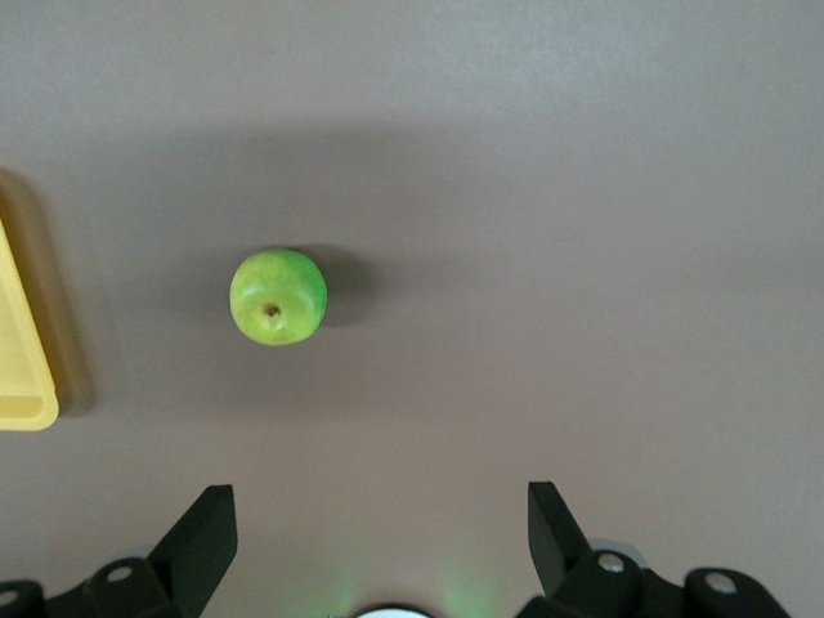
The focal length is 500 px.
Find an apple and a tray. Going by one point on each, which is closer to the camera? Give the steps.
Apple: pixel (277, 296), depth ≈ 40.2 cm
Tray: pixel (22, 375), depth ≈ 51.9 cm
Compare the depths: 40.2 < 51.9
Answer: apple
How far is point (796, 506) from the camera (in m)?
0.553
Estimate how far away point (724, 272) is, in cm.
44.6
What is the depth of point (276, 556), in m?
0.619
